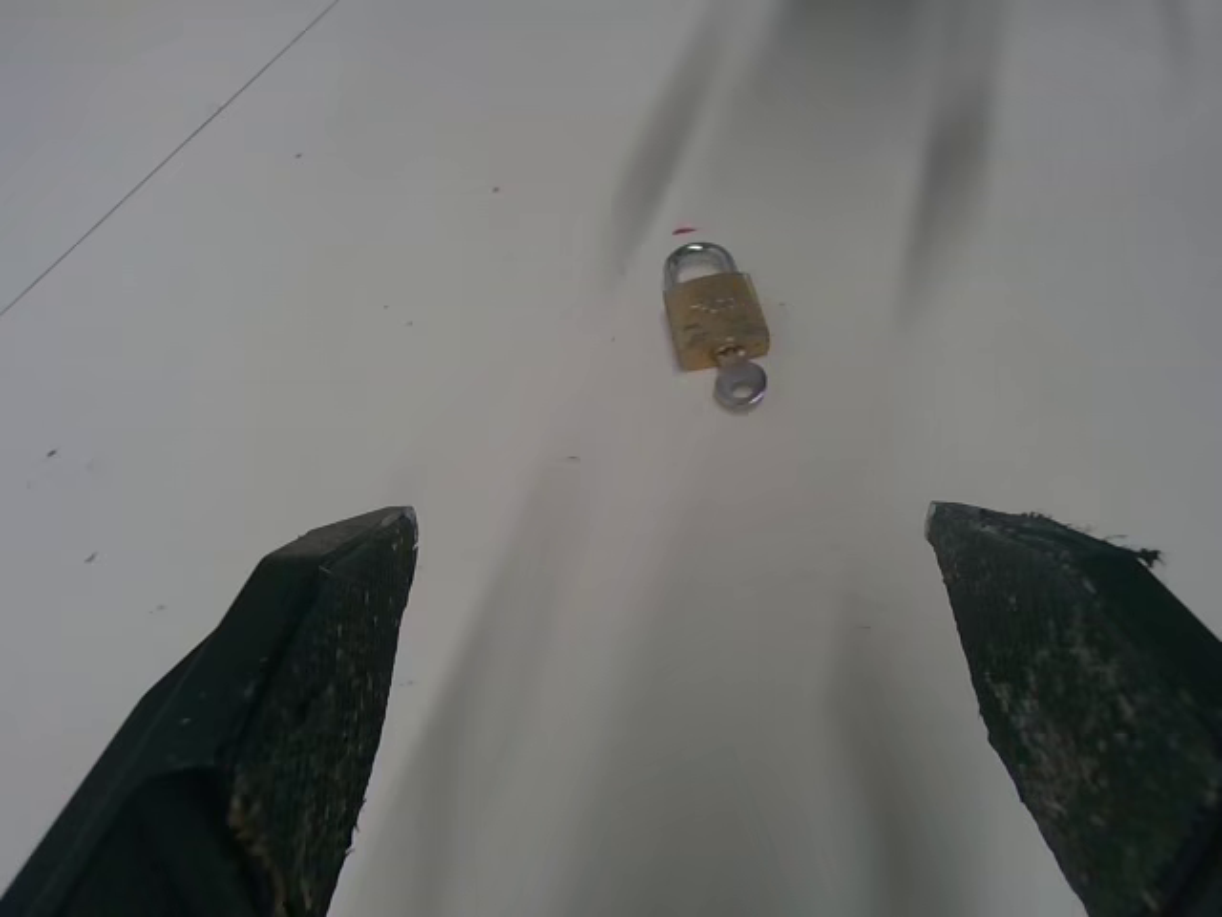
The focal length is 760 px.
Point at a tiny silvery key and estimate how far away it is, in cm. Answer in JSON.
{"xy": [741, 388], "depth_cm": 18.2}
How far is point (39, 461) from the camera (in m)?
0.210
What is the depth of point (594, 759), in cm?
14.1
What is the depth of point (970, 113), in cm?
22.2
